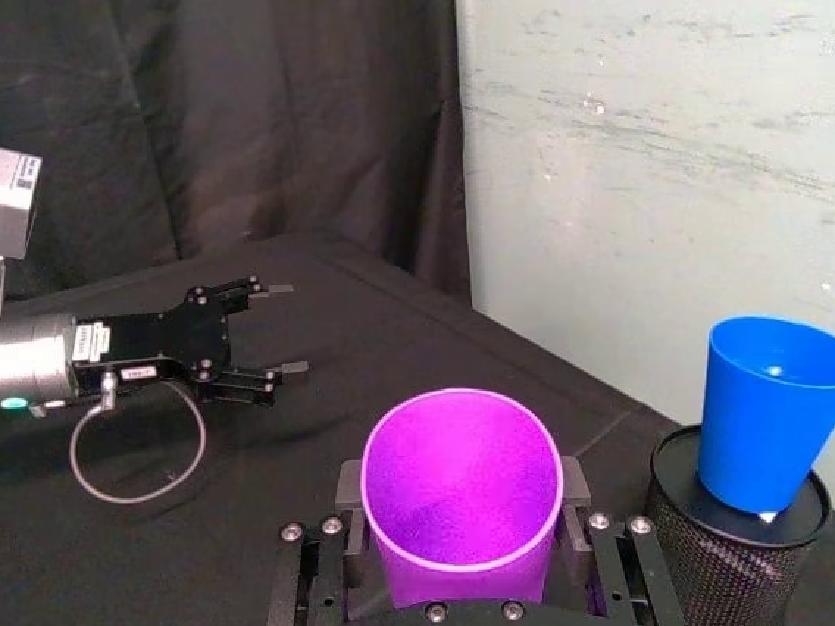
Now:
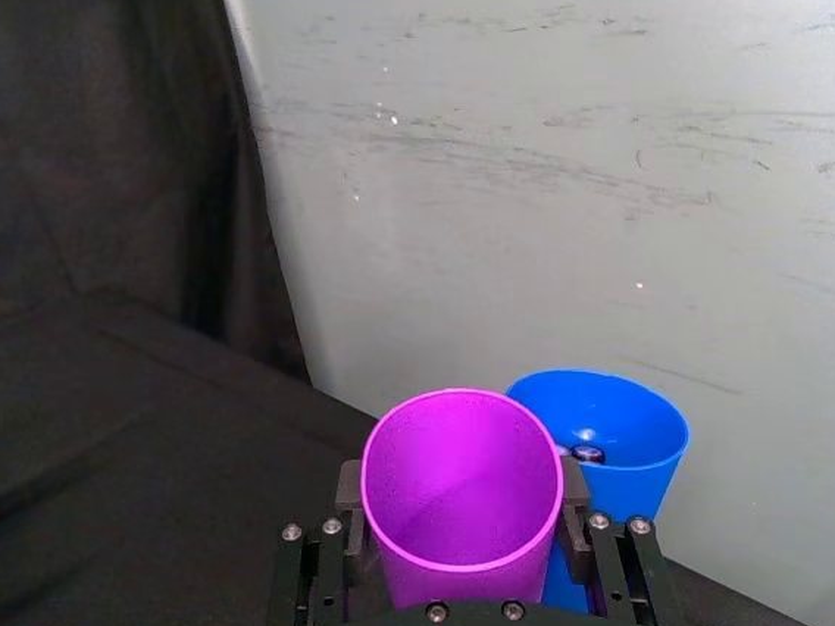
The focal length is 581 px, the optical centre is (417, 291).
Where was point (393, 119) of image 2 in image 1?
[599, 109]
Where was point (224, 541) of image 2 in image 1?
hidden
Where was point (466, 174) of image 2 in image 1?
[664, 164]
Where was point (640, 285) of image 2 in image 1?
[826, 287]
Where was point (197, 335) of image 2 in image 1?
[408, 274]
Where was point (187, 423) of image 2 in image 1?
[407, 338]
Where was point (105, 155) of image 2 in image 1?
[344, 116]
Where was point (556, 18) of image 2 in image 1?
[786, 27]
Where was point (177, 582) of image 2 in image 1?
hidden
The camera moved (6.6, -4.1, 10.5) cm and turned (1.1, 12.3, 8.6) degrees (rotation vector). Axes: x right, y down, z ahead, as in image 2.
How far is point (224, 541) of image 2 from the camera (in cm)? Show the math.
In image 1: hidden, so can't triangulate
Estimated depth ≈ 38.5 cm
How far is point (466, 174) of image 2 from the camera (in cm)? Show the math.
In image 1: (664, 164)
Lens distortion: small
With the camera's turn undone = (664, 164) rotated by (-1.1, -12.3, -8.6) degrees = (508, 159)
Disparity in x = 508 - 466 = 42 px
Pixels from centre = 508 - 417 = 91 px
Depth = (focal length × move right - pixels from centre × move ahead) / disparity = (581 × 6.6 - 91 × 10.5) / 42 = (3834.6 - 955.5) / 42 = 2879.1 / 42 = 68.5 cm
